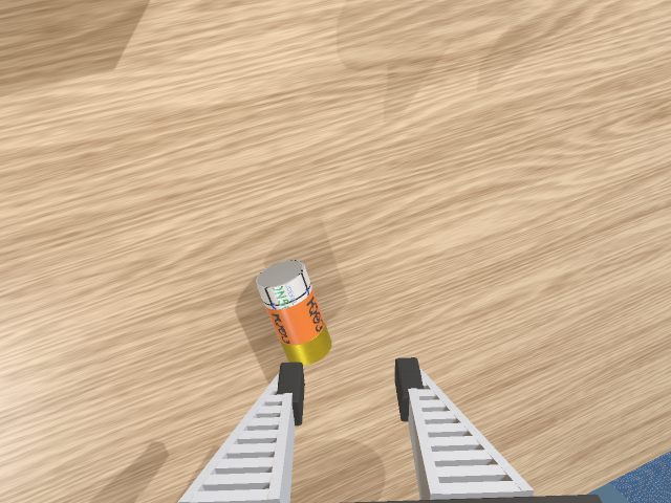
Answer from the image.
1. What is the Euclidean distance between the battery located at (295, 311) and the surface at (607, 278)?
About 23.5 cm
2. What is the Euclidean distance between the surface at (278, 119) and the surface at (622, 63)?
About 20.4 cm
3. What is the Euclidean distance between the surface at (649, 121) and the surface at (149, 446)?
About 35.7 cm
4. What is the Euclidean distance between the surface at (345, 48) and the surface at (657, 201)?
About 24.5 cm
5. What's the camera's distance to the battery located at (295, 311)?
About 22.8 cm
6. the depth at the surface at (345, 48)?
About 21.6 cm
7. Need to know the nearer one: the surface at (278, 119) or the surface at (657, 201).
The surface at (278, 119)
